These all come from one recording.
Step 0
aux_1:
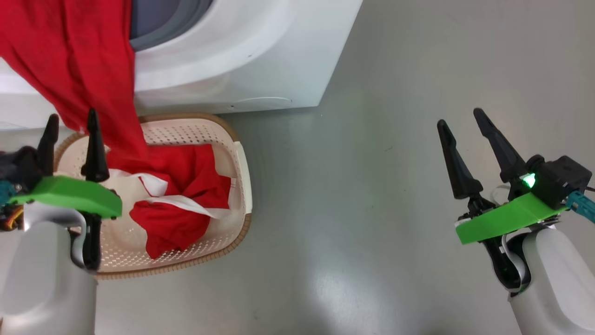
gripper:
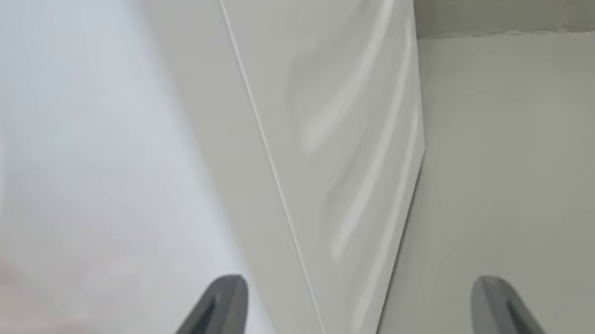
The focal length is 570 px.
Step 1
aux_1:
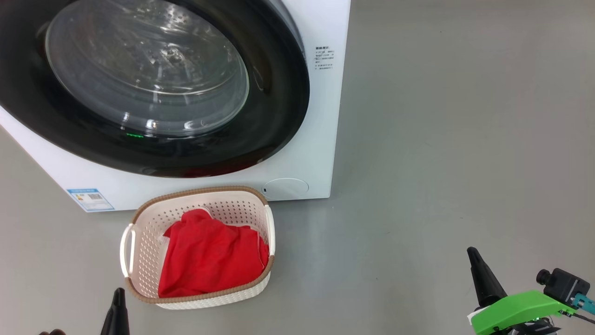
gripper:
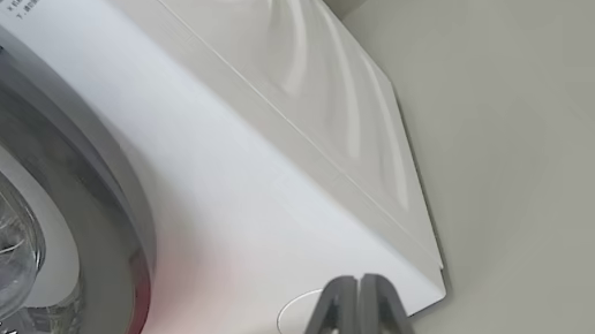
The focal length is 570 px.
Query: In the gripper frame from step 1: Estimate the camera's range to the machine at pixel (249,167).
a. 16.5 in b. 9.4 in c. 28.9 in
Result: a
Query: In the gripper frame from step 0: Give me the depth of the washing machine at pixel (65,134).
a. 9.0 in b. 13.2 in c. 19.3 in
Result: a
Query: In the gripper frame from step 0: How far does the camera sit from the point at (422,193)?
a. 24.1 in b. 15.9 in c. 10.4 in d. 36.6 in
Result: a
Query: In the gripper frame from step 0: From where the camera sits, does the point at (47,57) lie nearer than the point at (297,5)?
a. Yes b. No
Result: a
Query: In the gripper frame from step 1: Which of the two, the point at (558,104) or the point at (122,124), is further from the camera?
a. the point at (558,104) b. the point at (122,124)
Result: a
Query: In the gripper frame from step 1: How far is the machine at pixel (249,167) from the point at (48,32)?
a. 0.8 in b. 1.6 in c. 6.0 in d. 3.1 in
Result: c
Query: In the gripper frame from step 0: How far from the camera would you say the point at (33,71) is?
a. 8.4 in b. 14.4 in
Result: a
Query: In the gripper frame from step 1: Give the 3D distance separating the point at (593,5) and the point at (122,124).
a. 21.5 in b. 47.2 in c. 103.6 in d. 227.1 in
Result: a
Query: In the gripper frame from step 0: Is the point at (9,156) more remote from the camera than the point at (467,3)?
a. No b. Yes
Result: a
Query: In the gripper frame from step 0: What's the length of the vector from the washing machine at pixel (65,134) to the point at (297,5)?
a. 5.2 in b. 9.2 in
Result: a
